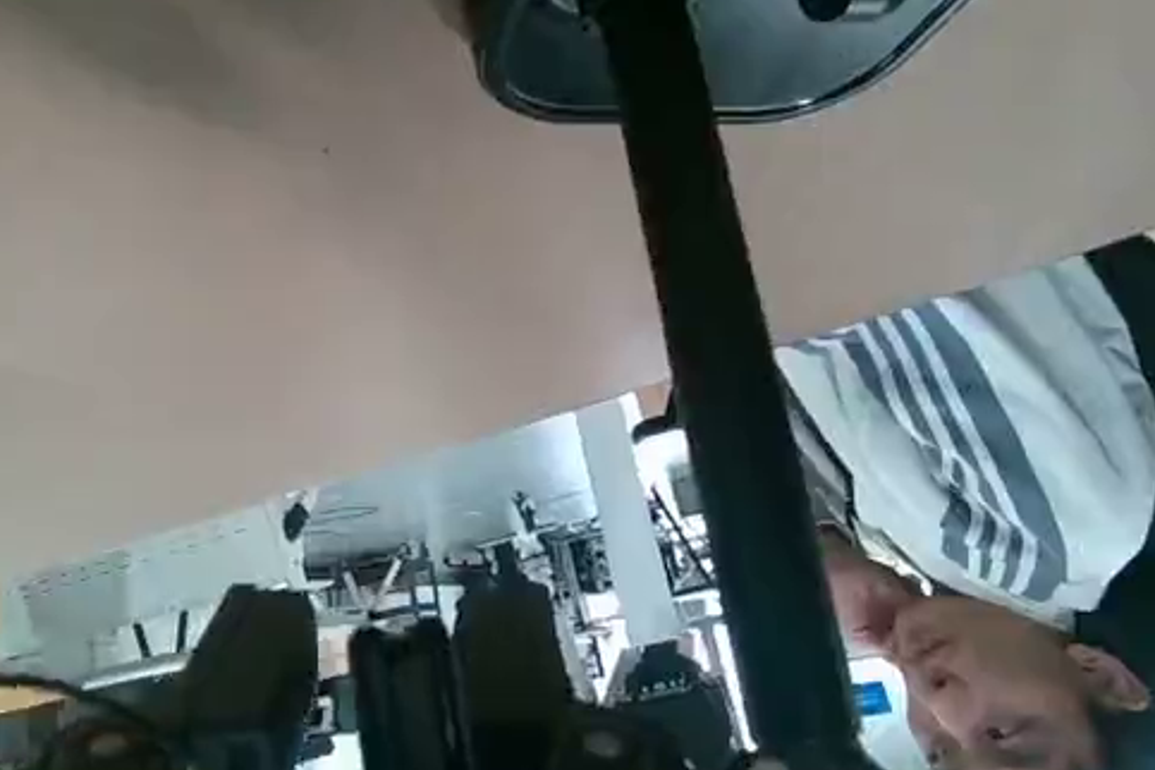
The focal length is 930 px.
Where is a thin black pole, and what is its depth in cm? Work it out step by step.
Location: (732, 412)
Edge pixels: (671, 373), (772, 350)
Span in the image = sqrt((772 - 671)^2 + (373 - 350)^2) = 104 px
True span: about 1.9 cm
Depth = focal length * true span / span in the image = 930 * 1.9 / 104 = 17.0 cm
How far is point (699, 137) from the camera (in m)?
0.181
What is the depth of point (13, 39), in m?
0.209
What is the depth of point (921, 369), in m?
0.732
